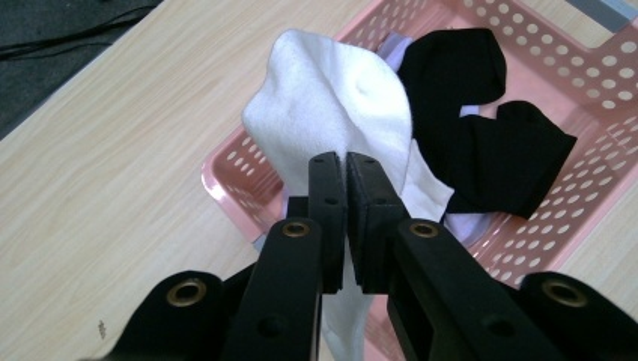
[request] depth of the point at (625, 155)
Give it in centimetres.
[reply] about 23.0 cm
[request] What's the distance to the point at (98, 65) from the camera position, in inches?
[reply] about 13.5 in
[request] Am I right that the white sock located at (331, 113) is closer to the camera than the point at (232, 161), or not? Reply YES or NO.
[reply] YES
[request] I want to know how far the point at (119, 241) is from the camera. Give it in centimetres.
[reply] about 30.4 cm
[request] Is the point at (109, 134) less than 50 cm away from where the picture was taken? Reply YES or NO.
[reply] YES
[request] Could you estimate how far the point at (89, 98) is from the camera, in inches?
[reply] about 13.2 in
